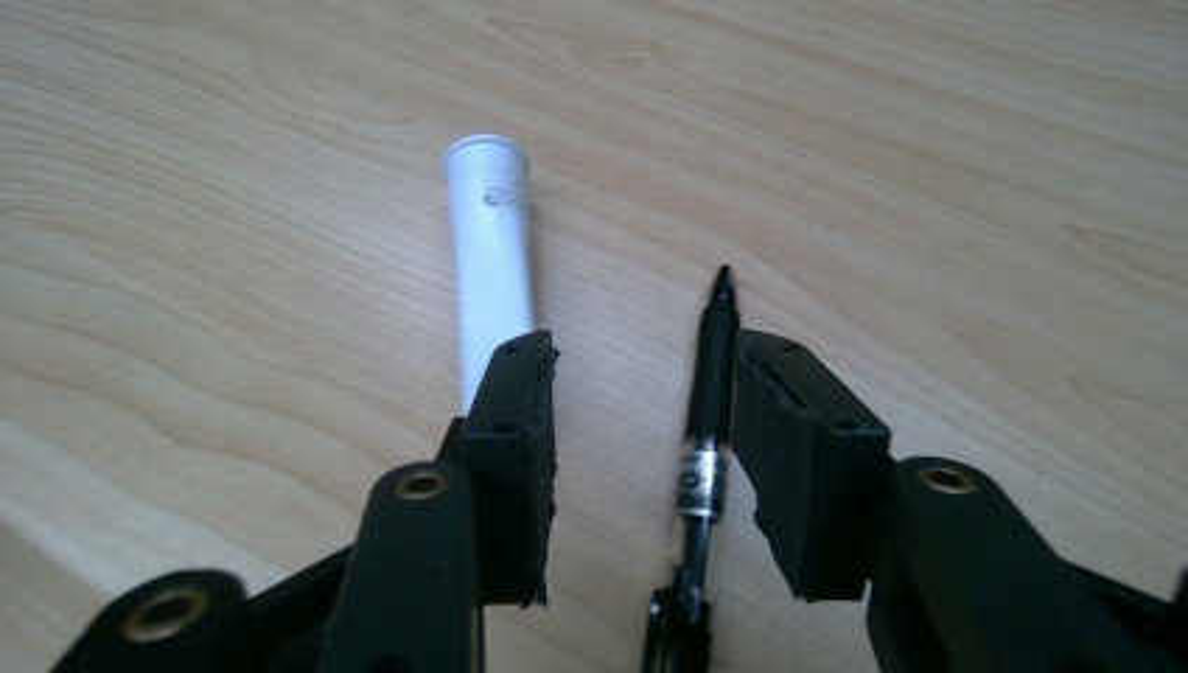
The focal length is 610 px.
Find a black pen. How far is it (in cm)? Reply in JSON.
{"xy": [679, 609], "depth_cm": 13.7}
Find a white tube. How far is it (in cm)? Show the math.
Location: (483, 158)
Edges: (458, 275), (531, 270)
Size in pixels = √((531 − 458)² + (275 − 270)²) = 73 px
Physical size ≈ 1.9 cm
Depth = focal length × physical size / size in pixels = 610 × 1.9 / 73 = 15.9 cm
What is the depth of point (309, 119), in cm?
21.7
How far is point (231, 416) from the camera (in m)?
0.163
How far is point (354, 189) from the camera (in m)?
0.201
